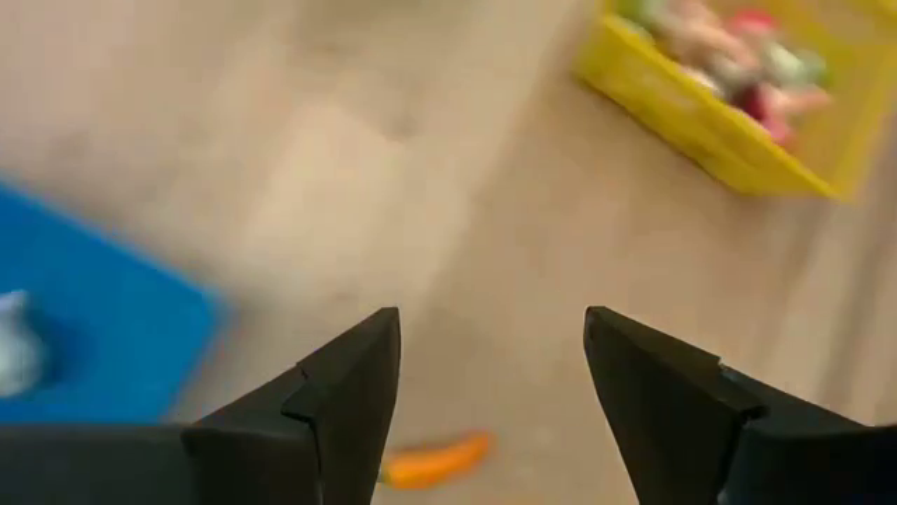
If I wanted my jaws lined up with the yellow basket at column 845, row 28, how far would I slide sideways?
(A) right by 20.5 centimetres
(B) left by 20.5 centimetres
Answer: A
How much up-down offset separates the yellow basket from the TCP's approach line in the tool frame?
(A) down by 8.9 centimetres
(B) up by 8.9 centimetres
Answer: B
